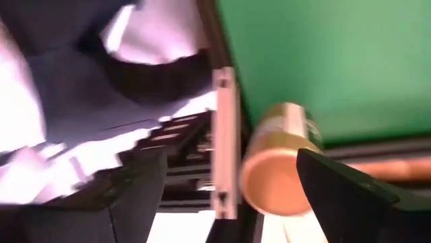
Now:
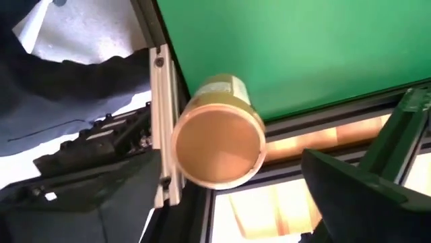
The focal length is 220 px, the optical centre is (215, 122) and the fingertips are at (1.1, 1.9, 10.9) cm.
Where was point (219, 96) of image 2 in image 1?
[277, 137]
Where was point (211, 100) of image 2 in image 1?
[271, 142]
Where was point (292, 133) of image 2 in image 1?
[355, 160]
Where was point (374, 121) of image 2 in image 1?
out of view
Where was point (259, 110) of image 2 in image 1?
[323, 132]
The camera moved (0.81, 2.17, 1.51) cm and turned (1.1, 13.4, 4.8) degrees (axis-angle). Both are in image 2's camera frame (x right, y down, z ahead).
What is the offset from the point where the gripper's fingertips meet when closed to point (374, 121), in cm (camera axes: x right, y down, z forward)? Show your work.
Match in image 1: out of view, so can't triangulate
Depth ≈ 22.1 cm
Right of the camera ≈ 16.2 cm
Down from the camera ≈ -0.2 cm
Offset = (right, down, depth) − fingertips = (16.2, -0.2, 22.1) − (1.1, 1.9, 10.9) = (15.1, -2.1, 11.2) cm
Between the fingers? no
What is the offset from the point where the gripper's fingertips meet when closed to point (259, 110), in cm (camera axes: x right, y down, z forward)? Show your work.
Match in image 1: (323, 132)
Lens distortion: small
With the camera's turn undone = (323, 132) rotated by (-1.1, -13.4, -4.8) degrees = (265, 129)
Shift in y = 129 − 110 = 19 px
Pixels from centre = 129 − 122 = 7 px
Depth = (focal length × move down − pixels from centre × move ahead) / shift = (220 × 2.17 − 7 × 1.51) / 19 = (477.4 − 10.57) / 19 = 466.83 / 19 = 24.6 cm
Right of the camera = (x − centre x) × depth / focal length = (259 − 215) × 24.6 / 220 = 4.9 cm
Down from the camera = (y − centre y) × depth / focal length = (110 − 122) × 24.6 / 220 = -1.3 cm
Offset = (right, down, depth) − fingertips = (4.9, -1.3, 24.6) − (1.1, 1.9, 10.9) = (3.8, -3.2, 13.7) cm
Between the fingers? no
